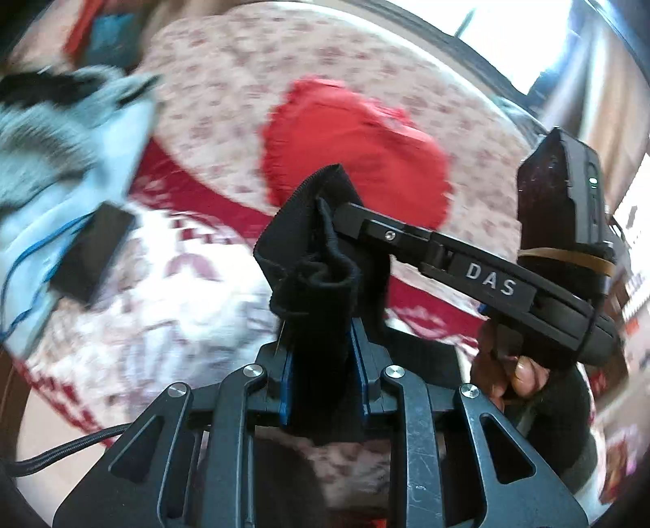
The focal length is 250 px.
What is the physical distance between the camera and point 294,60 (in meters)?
0.467

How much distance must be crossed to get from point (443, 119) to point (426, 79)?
0.403ft

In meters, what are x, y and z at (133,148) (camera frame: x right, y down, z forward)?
(-0.312, -0.194, 0.292)

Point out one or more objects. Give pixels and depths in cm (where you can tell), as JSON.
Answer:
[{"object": "black pants", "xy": [321, 260]}, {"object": "red cushion", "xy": [349, 146], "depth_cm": 42.3}]

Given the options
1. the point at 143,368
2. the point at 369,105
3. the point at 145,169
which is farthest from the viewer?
the point at 369,105

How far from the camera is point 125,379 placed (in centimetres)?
16.5

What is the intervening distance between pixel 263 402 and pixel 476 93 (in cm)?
86.5

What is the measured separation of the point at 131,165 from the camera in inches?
11.53

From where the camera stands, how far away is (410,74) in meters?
0.480

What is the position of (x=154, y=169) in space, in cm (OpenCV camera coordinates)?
(-30.1, -17.4, 35.3)

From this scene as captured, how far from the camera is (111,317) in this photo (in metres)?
0.190

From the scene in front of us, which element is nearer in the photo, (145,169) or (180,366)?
(180,366)

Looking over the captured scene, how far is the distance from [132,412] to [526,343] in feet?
1.009

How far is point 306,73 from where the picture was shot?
485 millimetres

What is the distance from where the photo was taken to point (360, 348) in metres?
0.092

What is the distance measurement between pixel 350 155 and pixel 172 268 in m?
0.352

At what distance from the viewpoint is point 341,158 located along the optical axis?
431mm

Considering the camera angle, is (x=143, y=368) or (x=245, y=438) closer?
(x=245, y=438)
